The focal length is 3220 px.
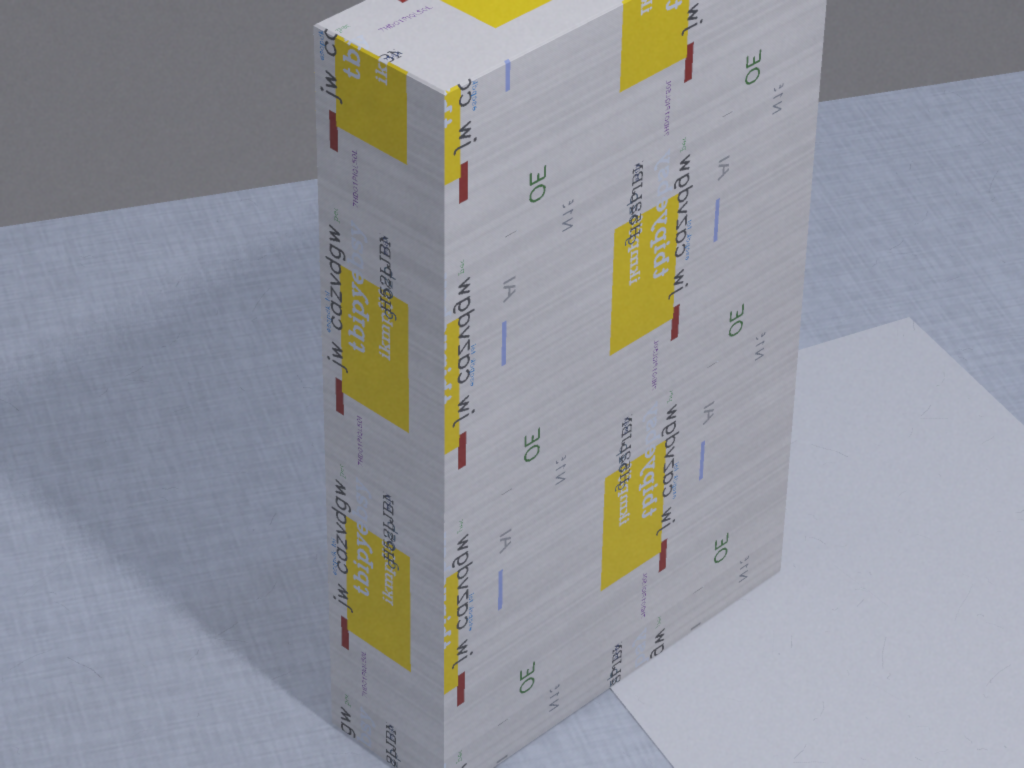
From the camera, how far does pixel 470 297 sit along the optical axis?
104.0 centimetres

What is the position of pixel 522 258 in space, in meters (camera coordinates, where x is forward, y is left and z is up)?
(1.051, -0.003, 0.041)

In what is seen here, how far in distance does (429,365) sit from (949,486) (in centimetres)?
33.6

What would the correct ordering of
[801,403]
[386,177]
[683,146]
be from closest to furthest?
[386,177], [683,146], [801,403]

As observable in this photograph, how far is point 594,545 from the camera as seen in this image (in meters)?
1.159

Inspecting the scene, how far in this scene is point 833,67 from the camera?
3279mm

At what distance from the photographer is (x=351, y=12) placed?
1.024 m

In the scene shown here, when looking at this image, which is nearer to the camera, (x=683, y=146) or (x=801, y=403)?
(x=683, y=146)

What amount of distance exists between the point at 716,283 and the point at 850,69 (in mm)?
2169

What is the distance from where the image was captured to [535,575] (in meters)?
1.139

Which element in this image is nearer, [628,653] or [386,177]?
[386,177]

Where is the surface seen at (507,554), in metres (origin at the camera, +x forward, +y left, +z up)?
(1.121, 0.002, -0.059)

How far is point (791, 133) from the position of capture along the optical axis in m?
1.137

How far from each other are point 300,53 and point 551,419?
7.293 ft

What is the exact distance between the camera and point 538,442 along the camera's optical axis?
1.105 m

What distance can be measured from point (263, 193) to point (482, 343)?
0.449 metres

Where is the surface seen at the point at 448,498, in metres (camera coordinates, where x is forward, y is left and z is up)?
(1.080, 0.021, -0.038)

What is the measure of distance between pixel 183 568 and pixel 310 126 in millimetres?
1936

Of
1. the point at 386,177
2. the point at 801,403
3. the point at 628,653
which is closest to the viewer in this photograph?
the point at 386,177

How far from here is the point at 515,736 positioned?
46.31 inches

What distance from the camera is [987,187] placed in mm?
1499

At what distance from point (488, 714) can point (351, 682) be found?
53 millimetres
